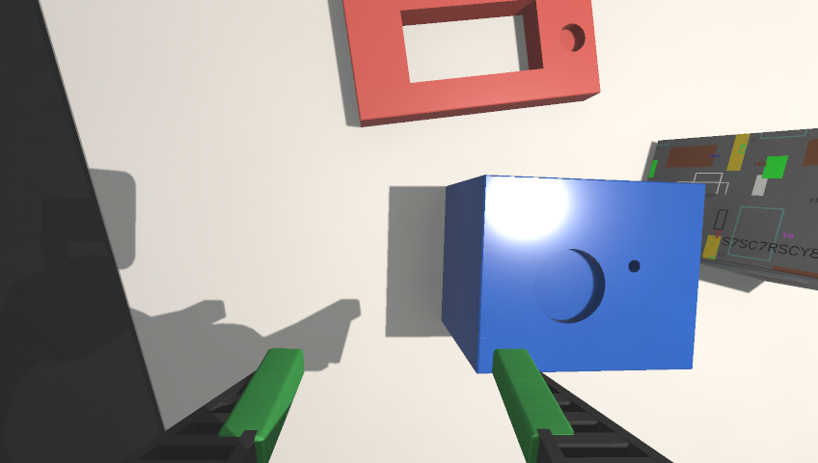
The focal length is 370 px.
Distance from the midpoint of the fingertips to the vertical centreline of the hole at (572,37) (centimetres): 15.5 cm
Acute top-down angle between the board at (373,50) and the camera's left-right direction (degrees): 8 degrees
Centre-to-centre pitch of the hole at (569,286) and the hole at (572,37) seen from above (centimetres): 11.5 cm
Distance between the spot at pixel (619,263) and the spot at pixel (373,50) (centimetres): 13.8 cm
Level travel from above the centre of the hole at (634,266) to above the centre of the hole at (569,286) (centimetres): 2.6 cm
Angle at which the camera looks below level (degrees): 83 degrees
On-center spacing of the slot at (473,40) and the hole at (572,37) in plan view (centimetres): 5.0 cm
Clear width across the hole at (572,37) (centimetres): 1.3 cm
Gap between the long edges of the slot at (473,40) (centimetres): 3.3 cm
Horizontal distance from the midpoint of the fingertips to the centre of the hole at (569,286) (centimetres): 6.6 cm
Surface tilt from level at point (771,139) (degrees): 70 degrees
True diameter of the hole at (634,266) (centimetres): 0.5 cm
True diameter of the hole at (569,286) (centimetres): 2.8 cm
